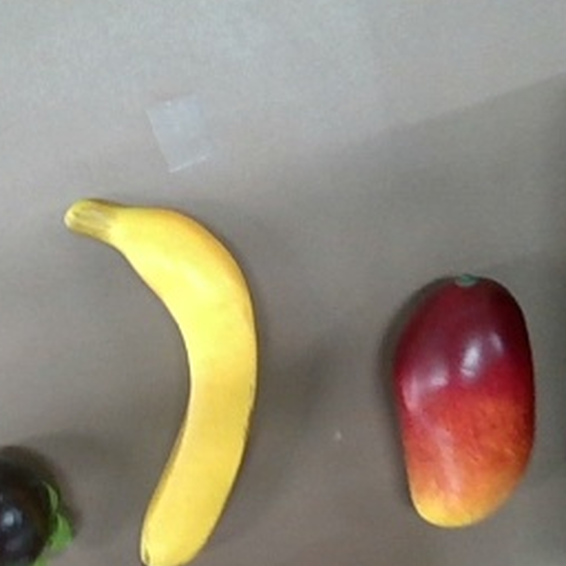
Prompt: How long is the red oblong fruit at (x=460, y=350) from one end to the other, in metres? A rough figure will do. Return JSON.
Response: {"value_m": 0.12}

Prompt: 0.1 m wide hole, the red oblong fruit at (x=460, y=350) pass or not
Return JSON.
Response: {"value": true}

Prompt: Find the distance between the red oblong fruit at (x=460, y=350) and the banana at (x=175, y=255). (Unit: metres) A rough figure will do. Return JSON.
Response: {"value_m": 0.13}

